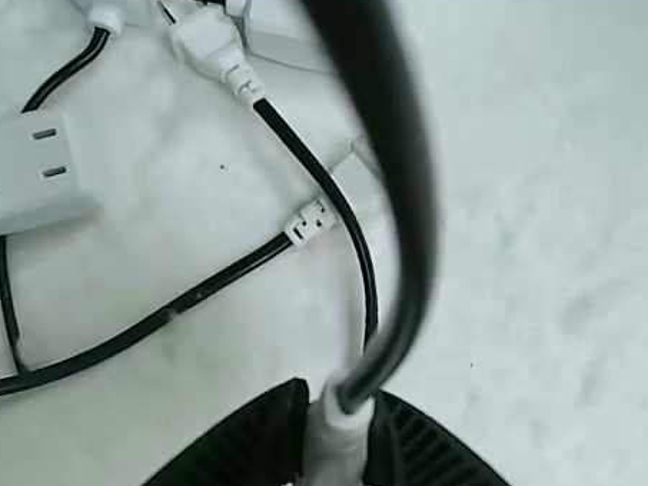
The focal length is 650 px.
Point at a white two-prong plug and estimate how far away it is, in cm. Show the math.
Pixel: (329, 480)
Edge pixels: (304, 452), (365, 461)
Apparent size = √((365 - 304)² + (461 - 452)²) = 62 px
Real size ≈ 1.2 cm
Distance = focal length × real size / apparent size = 650 × 1.2 / 62 = 12.6 cm
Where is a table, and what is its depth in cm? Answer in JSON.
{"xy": [642, 266], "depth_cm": 21.4}
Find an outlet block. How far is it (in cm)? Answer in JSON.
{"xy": [6, 173], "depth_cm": 19.4}
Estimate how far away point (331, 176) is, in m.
0.21
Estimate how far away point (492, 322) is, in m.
0.21
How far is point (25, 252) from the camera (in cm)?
21.5
